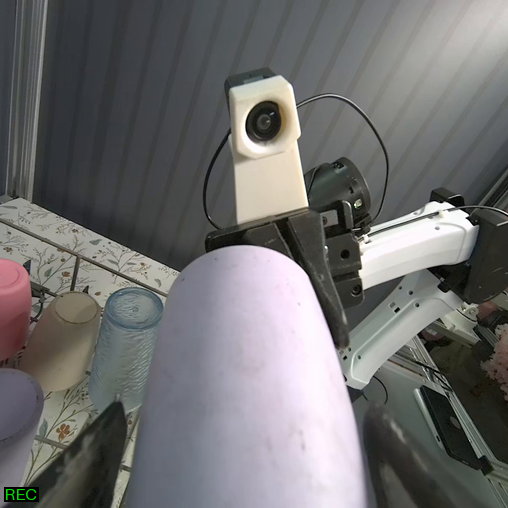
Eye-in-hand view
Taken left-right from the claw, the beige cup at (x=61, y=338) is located 8.0 inches left.
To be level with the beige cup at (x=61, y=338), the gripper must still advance 7.5 inches.
